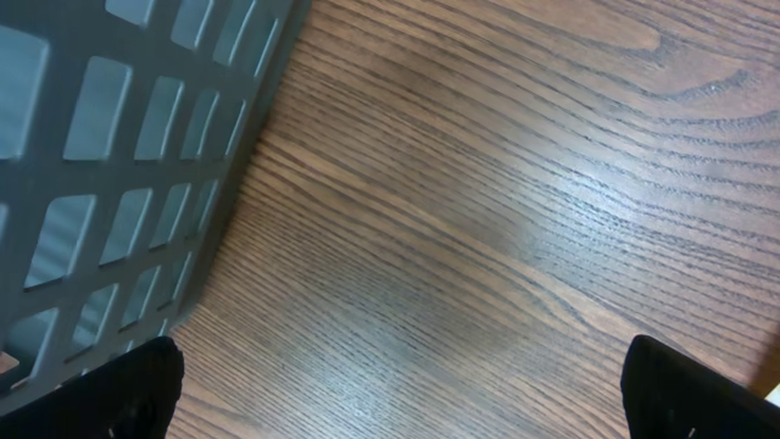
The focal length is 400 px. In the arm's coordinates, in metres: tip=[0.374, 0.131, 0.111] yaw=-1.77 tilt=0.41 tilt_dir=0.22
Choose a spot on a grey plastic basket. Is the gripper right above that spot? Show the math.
Grey plastic basket: at (139, 78)
Spot straight below the gripper: (429, 267)
Gap right in the image ~ -0.072 m
Gap up in the image ~ 0.071 m
Image right, in the arm's axes = (cos(yaw), sin(yaw)) = (cos(-1.77), sin(-1.77)) = (-0.198, -0.980)
Image up, in the arm's axes = (-sin(yaw), cos(yaw)) = (0.980, -0.198)
Move = gap right * image right + gap up * image up = -0.072 * (-0.198, -0.980) + 0.071 * (0.980, -0.198) = (0.084, 0.057) m
Goal = tip + move = (0.374, 0.131) + (0.084, 0.057) = (0.458, 0.188) m
Length of the move = sqrt(0.084**2 + 0.057**2) = 0.102 m
Lined up (within 0.02 m)? 0.102 >= 0.02, so no
